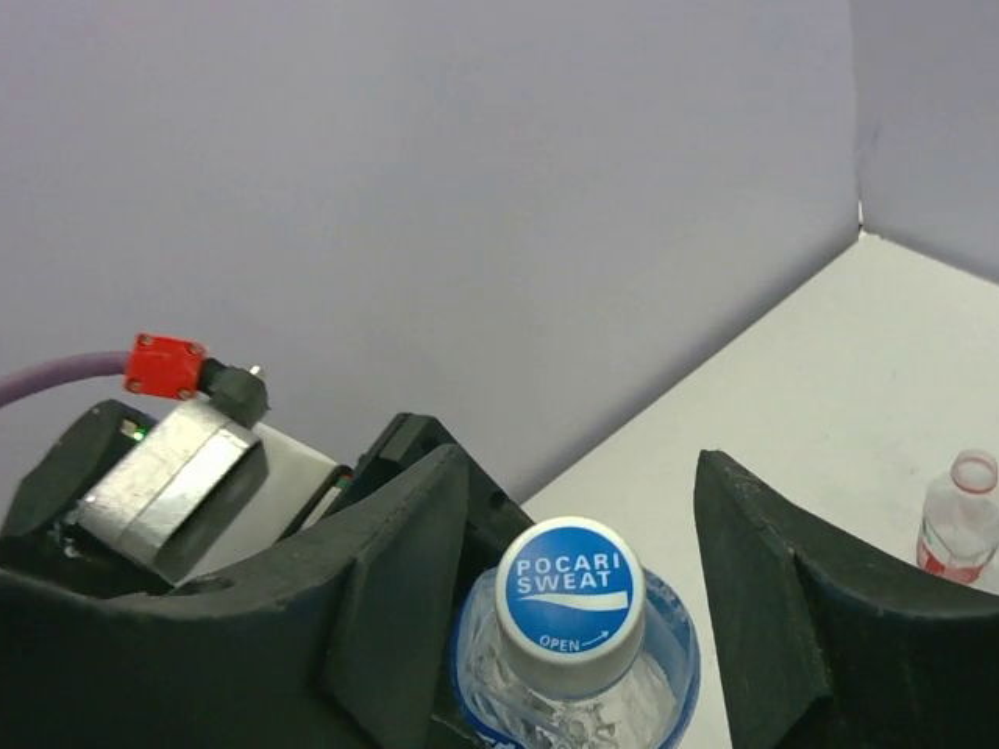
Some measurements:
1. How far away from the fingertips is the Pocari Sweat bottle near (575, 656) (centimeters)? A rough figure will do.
4 cm.
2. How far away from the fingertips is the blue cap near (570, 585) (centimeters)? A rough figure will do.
3 cm.
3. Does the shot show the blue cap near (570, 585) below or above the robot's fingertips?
Below.
